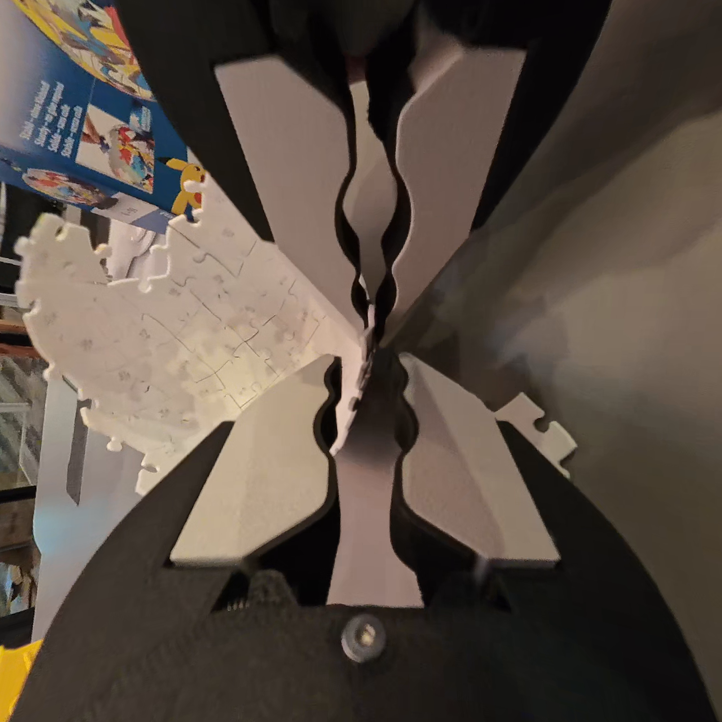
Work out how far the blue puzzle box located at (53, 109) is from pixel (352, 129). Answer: 0.192 m
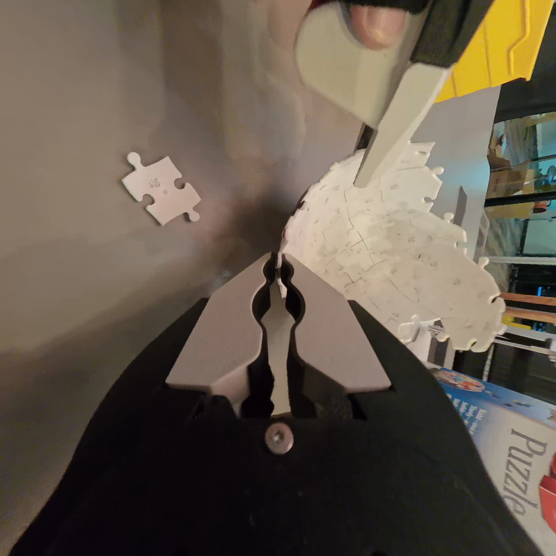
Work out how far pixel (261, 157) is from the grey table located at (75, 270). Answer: 0.127 m
